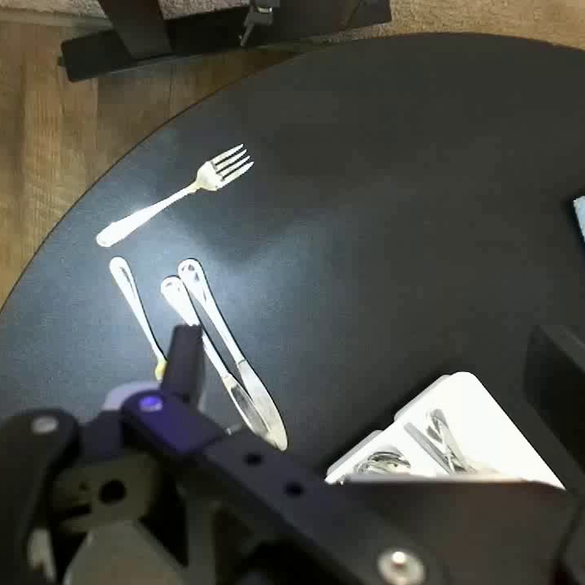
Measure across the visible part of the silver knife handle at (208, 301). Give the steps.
Real span ~ 11.8 cm
Endpoints: (184, 260), (242, 360)
Apparent span = sqrt((242 - 184)**2 + (360 - 260)**2) = 116 px
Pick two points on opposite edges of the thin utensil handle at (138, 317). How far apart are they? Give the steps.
Real span ~ 10.4 cm
Endpoints: (115, 257), (153, 353)
Apparent span = sqrt((153 - 115)**2 + (353 - 257)**2) = 103 px
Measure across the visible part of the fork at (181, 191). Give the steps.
Real span ~ 16.9 cm
Endpoints: (96, 237), (248, 156)
Apparent span = sqrt((248 - 96)**2 + (237 - 156)**2) = 172 px
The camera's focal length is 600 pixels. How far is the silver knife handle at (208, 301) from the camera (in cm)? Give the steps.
Distance from the camera = focal length * real span / apparent span = 600 * 11.8 / 116 = 61.0 cm
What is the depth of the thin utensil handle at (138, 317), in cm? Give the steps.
Distance from the camera = focal length * real span / apparent span = 600 * 10.4 / 103 = 60.6 cm
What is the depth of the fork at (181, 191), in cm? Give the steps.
Distance from the camera = focal length * real span / apparent span = 600 * 16.9 / 172 = 59.0 cm
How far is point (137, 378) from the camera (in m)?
0.609
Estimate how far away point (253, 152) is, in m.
0.580
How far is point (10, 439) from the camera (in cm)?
10.3
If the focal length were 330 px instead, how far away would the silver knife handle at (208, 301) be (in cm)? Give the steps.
Distance from the camera = focal length * real span / apparent span = 330 * 11.8 / 116 = 33.6 cm
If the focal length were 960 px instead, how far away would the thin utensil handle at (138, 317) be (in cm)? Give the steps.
Distance from the camera = focal length * real span / apparent span = 960 * 10.4 / 103 = 96.9 cm
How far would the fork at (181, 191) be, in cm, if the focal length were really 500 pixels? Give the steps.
Distance from the camera = focal length * real span / apparent span = 500 * 16.9 / 172 = 49.1 cm
